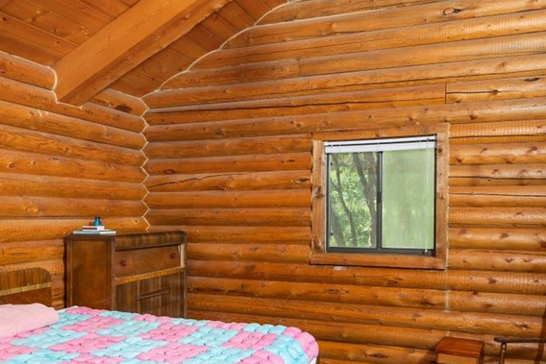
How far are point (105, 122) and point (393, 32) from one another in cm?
328

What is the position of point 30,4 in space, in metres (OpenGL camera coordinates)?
(-1.85, 1.38, -3.83)

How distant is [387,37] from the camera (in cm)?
419

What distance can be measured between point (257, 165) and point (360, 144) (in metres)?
1.25

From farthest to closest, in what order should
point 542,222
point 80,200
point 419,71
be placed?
point 80,200 → point 419,71 → point 542,222

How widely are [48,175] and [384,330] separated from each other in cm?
363

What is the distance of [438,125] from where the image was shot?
3836mm

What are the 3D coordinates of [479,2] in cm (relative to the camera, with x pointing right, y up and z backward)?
(200, 173, -375)

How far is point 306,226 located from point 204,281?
1500 mm

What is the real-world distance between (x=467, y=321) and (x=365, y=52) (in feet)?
9.70

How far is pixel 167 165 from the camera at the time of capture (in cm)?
540

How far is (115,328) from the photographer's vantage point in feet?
10.6

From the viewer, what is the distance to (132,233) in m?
4.44

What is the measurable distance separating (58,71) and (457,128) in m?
3.91

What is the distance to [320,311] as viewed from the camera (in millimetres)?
4327

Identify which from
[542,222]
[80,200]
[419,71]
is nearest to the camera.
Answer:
[542,222]

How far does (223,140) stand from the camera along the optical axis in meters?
5.06

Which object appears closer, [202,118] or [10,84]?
[10,84]

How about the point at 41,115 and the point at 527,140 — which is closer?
the point at 527,140

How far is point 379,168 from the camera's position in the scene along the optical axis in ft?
14.1

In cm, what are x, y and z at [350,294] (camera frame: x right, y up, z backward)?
(85, -121, -419)

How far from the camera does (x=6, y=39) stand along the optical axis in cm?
404

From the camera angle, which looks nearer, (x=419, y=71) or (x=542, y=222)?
(x=542, y=222)
